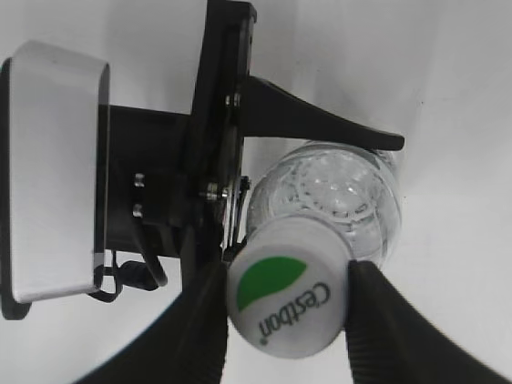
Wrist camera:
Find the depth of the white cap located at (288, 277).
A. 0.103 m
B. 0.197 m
A
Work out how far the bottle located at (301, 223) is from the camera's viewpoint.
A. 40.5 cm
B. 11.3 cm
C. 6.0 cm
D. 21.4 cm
B
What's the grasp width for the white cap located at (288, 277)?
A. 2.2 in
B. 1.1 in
B
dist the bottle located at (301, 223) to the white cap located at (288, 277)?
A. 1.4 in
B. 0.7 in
B
